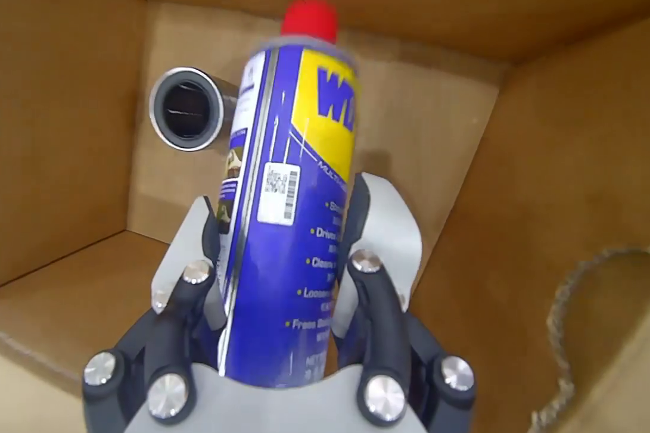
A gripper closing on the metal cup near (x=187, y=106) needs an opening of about 4.8 cm.
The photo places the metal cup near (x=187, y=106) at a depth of 18.7 cm.
